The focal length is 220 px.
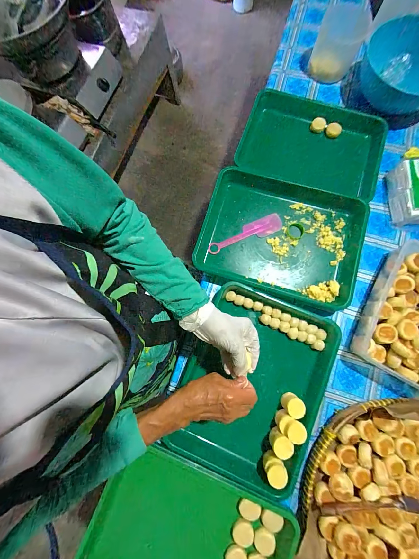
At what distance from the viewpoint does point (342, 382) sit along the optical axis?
0.49m

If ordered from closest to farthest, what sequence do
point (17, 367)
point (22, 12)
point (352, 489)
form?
point (17, 367) → point (352, 489) → point (22, 12)

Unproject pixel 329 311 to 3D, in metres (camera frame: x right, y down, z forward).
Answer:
(0.277, 0.075, 0.519)

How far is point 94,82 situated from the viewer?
0.95 metres

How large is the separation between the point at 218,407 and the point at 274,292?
0.26 metres

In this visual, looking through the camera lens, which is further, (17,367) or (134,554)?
(134,554)

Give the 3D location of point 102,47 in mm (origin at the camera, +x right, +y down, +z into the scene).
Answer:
(-436, -945, 913)

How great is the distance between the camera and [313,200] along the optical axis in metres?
0.56

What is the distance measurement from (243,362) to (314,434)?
0.893 feet

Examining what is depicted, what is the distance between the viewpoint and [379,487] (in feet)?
1.42

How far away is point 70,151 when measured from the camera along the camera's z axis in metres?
0.21

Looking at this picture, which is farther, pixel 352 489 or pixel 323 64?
pixel 323 64

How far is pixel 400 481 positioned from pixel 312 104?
895 mm

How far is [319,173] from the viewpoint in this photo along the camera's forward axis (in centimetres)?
68.7

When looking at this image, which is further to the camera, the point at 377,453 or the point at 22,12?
the point at 22,12

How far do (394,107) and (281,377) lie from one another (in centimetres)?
78.3

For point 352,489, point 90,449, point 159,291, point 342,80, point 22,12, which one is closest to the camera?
point 90,449

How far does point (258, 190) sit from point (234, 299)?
284 mm

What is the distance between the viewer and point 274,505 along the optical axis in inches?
16.10

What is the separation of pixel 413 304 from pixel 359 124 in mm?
478

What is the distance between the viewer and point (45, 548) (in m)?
1.05

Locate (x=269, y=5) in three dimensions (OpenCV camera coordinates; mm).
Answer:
(339, -1559, 1275)

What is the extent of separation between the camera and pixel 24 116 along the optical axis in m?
0.17
